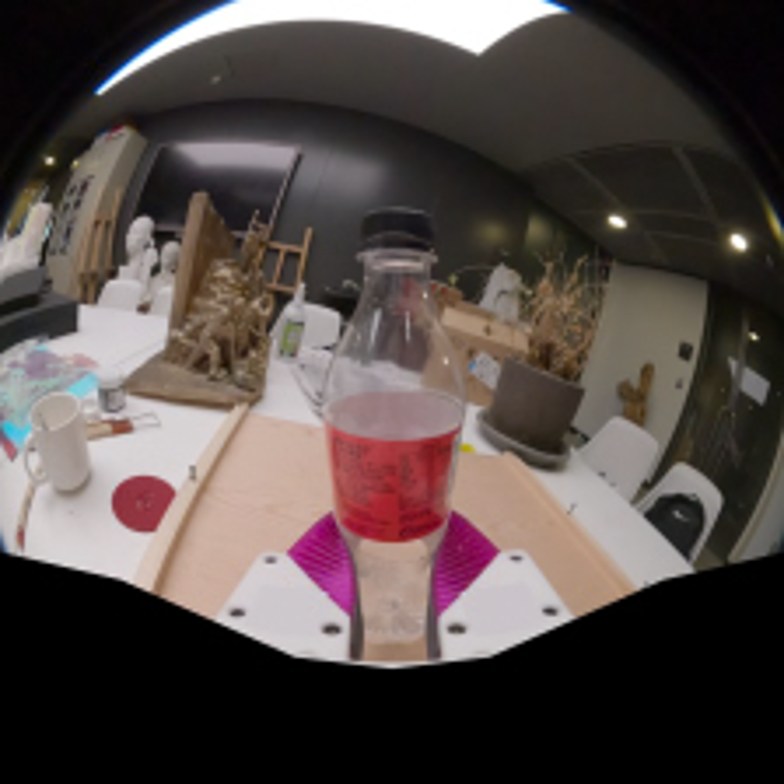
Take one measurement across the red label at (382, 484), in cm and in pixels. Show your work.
Actual span ≈ 4.0 cm
Edge pixels: (334, 482), (450, 488)
Span in pixels = √((450 - 334)² + (488 - 482)²) = 116 px
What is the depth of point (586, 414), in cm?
381.2
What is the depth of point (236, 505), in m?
0.28
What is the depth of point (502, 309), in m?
2.35
